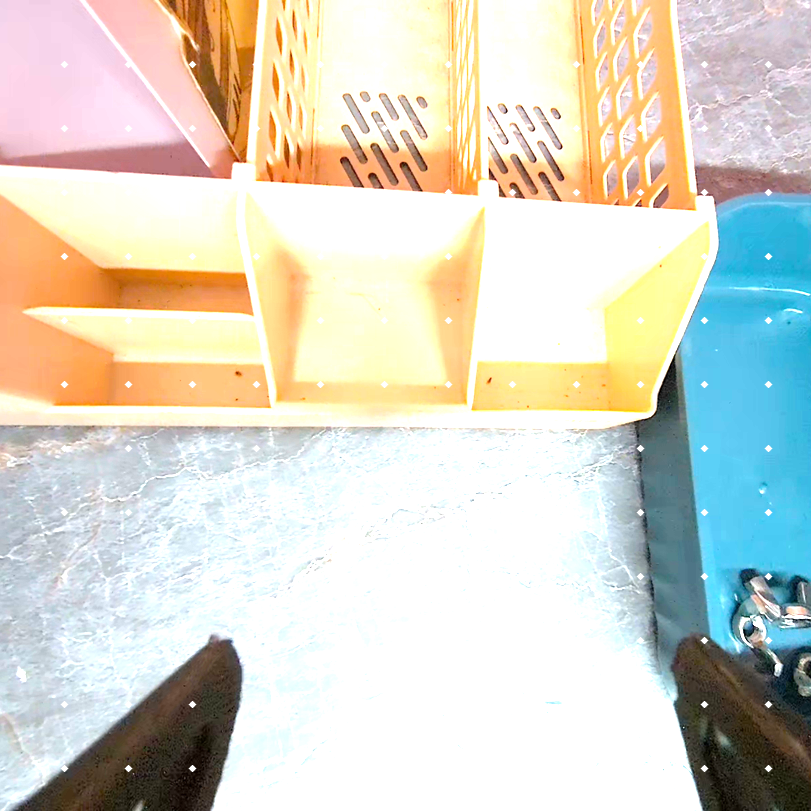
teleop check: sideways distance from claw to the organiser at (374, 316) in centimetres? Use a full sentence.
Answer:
To line the gripper up with the organiser at (374, 316), it needs to move 3.7 centimeters left.
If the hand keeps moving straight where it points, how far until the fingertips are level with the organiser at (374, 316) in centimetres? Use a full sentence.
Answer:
The approach-axis offset between the TCP and the organiser at (374, 316) is 13.8 centimeters.
